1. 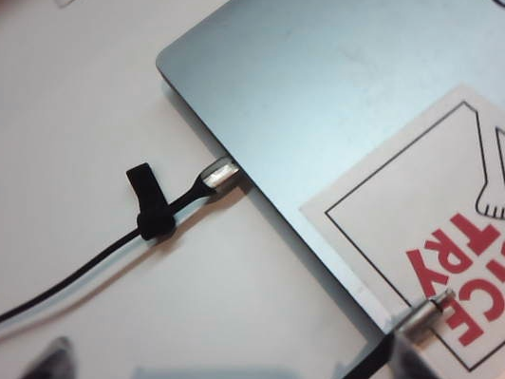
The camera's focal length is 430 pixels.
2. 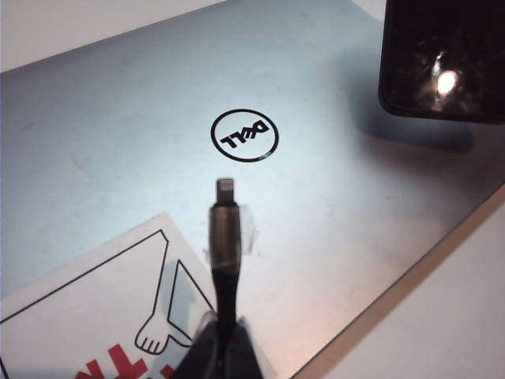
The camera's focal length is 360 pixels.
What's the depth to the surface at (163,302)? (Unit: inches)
6.2

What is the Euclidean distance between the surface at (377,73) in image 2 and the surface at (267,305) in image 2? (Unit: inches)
7.2

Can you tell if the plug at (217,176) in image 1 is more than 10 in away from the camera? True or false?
False.

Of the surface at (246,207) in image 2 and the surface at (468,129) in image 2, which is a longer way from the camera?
surface at (468,129) in image 2

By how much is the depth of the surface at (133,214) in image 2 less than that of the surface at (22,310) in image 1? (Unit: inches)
1.7

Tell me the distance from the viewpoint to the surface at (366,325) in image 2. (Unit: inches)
7.1

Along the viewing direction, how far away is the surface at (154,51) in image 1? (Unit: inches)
11.1

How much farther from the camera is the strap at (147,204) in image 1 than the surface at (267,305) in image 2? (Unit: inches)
2.4

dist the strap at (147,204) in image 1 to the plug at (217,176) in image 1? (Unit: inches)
1.6

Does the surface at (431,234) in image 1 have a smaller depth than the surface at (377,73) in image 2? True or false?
True.

